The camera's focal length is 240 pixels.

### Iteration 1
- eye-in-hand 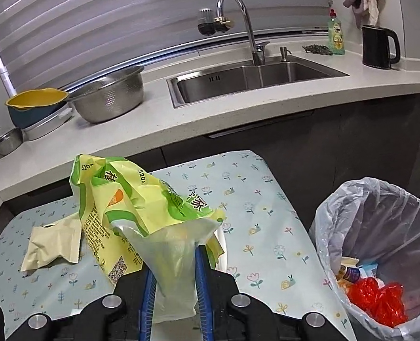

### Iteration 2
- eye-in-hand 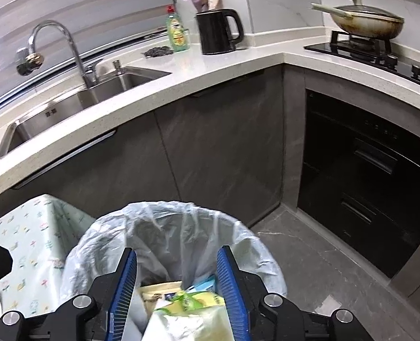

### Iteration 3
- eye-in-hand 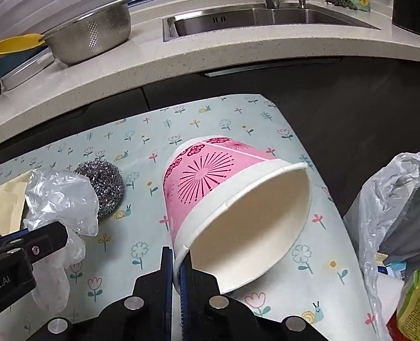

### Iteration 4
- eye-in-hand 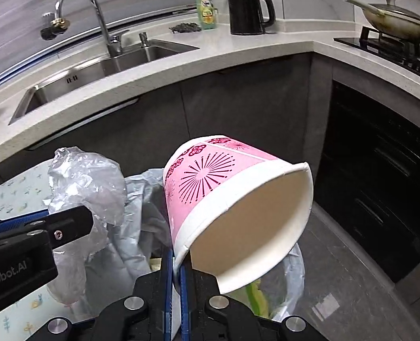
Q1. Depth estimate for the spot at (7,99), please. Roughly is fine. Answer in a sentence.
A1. The camera is 29in from the spot at (7,99).

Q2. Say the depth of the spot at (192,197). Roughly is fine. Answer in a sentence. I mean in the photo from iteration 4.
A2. I'd estimate 4in.

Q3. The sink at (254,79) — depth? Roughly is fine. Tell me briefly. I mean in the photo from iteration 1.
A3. Close to 39in.

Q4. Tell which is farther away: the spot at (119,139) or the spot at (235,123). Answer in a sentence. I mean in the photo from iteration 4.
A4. That's the spot at (235,123).

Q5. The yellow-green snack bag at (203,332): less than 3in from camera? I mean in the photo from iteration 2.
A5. No

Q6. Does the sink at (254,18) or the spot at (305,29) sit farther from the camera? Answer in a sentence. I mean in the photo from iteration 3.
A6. The sink at (254,18) is more distant.

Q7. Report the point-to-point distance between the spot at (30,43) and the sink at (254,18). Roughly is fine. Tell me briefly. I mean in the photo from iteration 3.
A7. Around 33in.

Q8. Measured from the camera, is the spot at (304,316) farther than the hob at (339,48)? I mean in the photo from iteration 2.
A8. No

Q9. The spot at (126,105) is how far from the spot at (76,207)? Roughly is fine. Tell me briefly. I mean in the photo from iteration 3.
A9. Estimated: 13in.

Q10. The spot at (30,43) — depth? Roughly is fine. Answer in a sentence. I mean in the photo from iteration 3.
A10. It's 26in away.

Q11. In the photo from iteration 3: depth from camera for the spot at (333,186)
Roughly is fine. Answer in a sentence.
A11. It's about 28in away.

